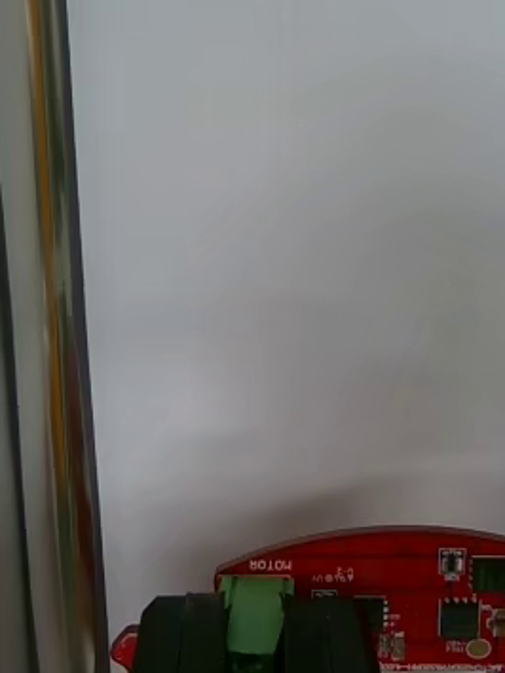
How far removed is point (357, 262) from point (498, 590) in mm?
55

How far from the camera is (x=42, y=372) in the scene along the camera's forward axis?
120 mm

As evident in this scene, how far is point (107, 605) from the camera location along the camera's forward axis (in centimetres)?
13.9

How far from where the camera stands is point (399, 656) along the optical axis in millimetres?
118

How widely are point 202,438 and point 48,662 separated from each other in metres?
0.046

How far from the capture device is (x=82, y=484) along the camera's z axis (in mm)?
131

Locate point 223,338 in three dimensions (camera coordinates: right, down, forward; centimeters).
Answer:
(-0.5, 0.0, 12.5)

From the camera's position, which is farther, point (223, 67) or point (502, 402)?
point (502, 402)

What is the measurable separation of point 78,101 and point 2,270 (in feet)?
0.092

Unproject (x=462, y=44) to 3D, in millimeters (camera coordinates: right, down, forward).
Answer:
(33, -46, 114)

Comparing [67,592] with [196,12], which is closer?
[196,12]

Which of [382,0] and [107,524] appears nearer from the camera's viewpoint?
[382,0]

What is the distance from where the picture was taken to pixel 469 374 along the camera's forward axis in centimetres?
13.2

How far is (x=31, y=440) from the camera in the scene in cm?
11.9

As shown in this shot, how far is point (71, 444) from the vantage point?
0.127 m

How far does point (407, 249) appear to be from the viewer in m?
0.123
